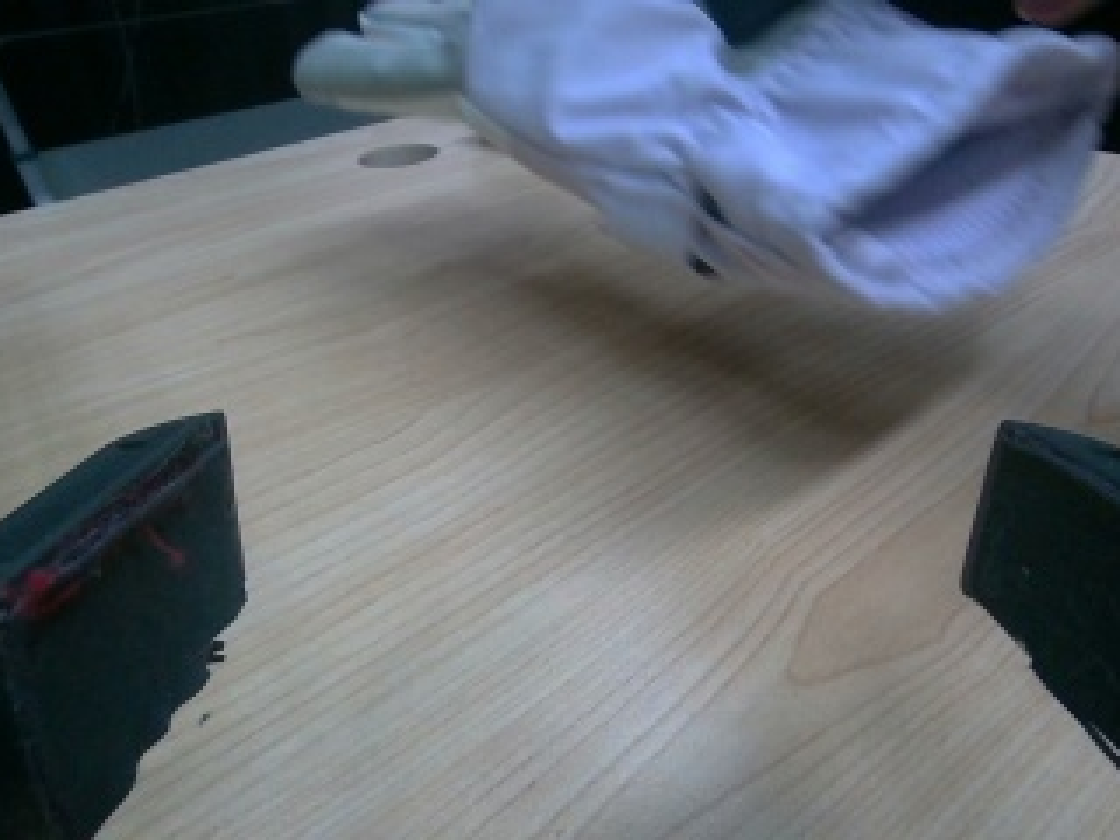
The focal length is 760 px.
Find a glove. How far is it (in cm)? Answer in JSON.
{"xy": [817, 187], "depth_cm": 16.2}
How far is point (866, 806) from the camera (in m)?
0.128
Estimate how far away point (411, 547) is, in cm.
18.7
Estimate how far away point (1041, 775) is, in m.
0.130
